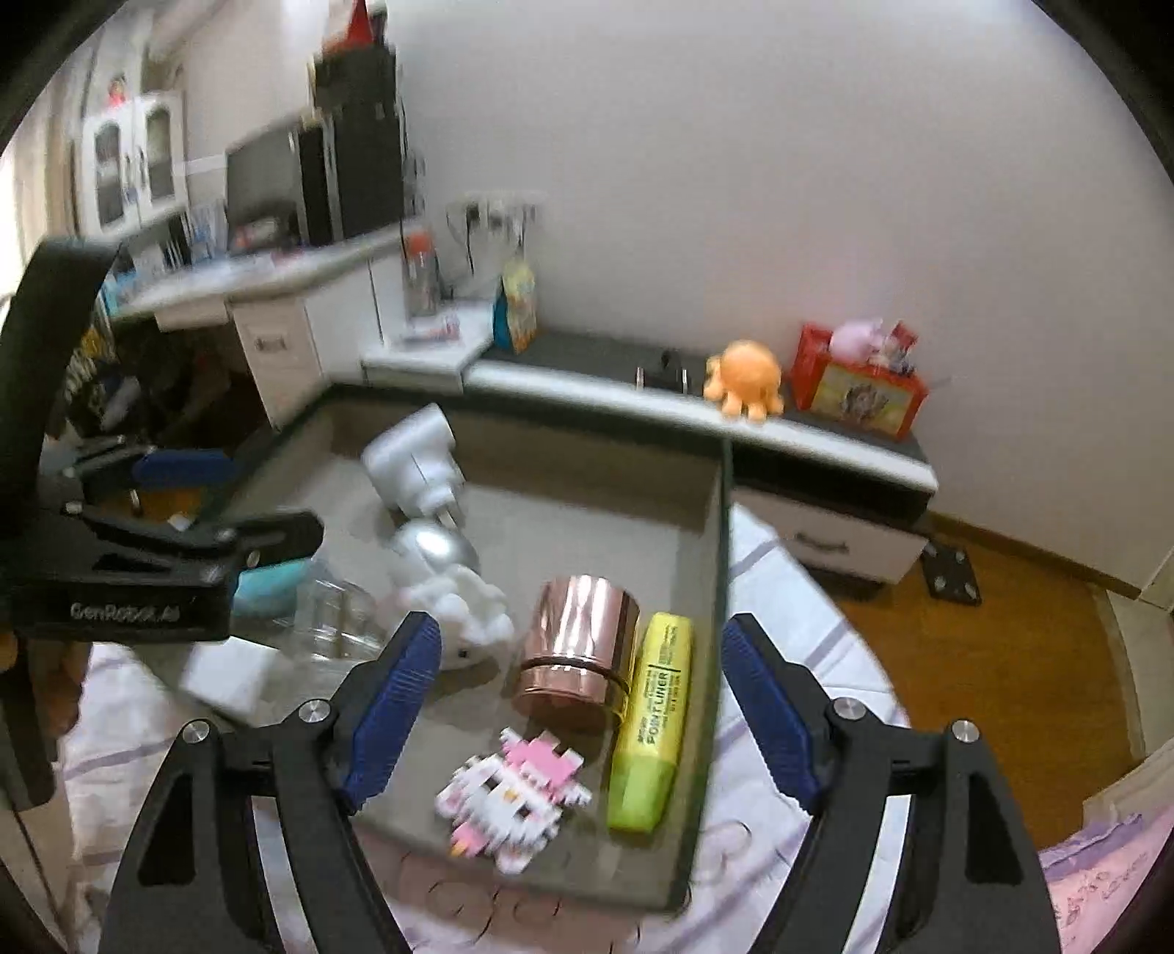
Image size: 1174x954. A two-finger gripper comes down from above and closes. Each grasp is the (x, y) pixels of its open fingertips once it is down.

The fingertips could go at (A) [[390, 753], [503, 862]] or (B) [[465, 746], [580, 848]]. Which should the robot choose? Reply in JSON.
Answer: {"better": "B", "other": "finger_hits_object"}

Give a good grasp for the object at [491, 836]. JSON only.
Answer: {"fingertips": [[451, 755], [574, 859]]}

